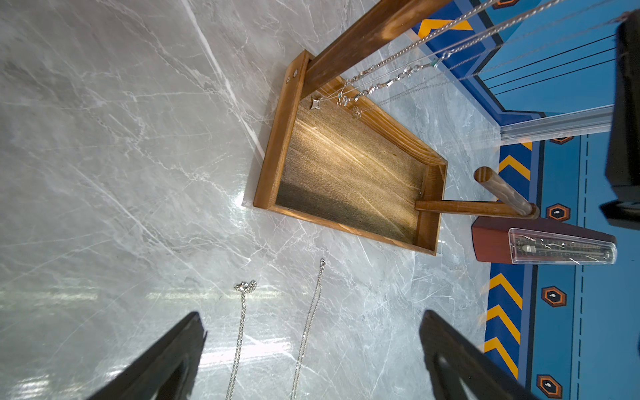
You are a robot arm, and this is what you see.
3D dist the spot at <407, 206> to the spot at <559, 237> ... 32.6 centimetres
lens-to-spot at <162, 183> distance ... 18.3 centimetres
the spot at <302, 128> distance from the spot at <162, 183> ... 14.5 centimetres
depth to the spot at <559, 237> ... 42.7 centimetres
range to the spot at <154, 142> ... 18.0 centimetres
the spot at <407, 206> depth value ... 37.1 centimetres
